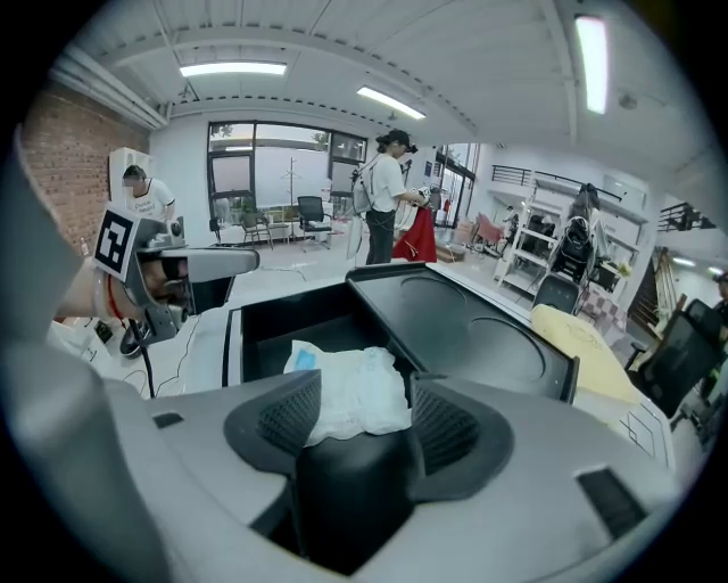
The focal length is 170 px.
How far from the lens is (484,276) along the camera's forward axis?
2.924 meters

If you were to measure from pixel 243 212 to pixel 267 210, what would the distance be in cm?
53.7

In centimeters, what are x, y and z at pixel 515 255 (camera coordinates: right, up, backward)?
(279.6, 58.6, -253.4)

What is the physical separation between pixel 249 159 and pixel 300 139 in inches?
46.73

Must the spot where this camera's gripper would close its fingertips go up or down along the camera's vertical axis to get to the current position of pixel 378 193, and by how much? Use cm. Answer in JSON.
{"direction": "up", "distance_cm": 83.3}

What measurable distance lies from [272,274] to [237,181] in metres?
2.525

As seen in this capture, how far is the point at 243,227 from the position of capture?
273.6cm

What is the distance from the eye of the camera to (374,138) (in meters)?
3.529

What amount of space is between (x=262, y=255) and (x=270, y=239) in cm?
53.9

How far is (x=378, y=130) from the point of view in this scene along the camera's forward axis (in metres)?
3.299

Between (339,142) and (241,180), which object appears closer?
(241,180)

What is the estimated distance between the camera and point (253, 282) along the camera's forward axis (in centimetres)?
205.1

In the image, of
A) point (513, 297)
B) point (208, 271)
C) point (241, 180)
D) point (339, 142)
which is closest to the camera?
point (208, 271)

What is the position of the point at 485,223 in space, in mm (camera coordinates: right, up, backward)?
(3084, 1625, -3708)

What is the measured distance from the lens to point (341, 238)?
411.1 centimetres

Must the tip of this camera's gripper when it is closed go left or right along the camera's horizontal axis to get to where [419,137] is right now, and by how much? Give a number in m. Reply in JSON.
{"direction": "right", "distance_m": 1.393}

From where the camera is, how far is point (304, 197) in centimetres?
295.9

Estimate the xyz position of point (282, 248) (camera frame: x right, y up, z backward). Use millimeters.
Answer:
(-1635, 772, -3204)

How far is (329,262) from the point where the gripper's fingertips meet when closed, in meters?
2.812

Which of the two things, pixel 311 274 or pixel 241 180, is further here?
pixel 241 180

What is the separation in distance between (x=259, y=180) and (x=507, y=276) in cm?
528.8

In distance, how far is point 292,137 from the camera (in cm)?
284.6

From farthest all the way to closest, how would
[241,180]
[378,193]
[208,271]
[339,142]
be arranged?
[339,142], [241,180], [378,193], [208,271]

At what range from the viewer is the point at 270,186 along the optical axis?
3130mm

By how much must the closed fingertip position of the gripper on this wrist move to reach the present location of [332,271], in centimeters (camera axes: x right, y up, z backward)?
(-46.7, 29.0, -242.8)

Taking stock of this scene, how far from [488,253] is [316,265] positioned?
3530mm

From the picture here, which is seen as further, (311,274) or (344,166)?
(344,166)
